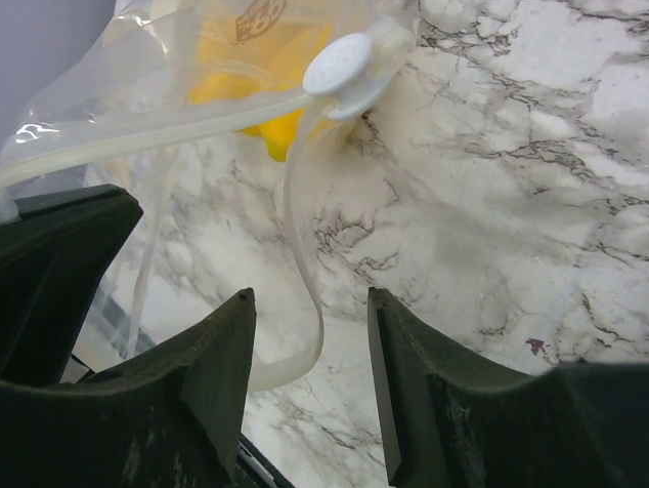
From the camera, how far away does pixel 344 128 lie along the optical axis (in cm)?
28.4

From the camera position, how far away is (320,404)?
1.012 feet

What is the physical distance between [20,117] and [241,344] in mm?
517

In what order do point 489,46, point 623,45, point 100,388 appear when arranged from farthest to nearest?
point 489,46, point 623,45, point 100,388

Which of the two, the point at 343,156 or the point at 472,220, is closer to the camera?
the point at 472,220

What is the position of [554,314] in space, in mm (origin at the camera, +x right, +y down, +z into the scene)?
(125, 38, 215)

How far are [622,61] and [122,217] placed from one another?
237mm

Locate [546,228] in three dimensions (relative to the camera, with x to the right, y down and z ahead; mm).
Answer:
(120, -9, 215)

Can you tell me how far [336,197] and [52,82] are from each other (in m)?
0.414

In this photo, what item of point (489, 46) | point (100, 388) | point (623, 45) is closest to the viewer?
point (100, 388)

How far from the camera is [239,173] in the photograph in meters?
0.346

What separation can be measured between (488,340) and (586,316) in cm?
5.3

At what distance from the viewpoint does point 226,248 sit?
0.360 metres

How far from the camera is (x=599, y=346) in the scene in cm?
20.4

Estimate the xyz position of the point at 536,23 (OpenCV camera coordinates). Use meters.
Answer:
(0.115, -0.119, 0.213)

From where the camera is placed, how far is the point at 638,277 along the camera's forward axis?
0.634 feet

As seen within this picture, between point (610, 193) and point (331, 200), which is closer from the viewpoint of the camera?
point (610, 193)

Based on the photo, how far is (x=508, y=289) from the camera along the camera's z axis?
0.228 m

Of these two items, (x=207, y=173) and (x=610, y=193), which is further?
(x=207, y=173)

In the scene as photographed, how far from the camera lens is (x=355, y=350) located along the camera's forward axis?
0.288 meters

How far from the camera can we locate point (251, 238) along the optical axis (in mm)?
342

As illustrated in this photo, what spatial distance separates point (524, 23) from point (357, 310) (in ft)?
0.658

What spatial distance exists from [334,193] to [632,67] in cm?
18.1
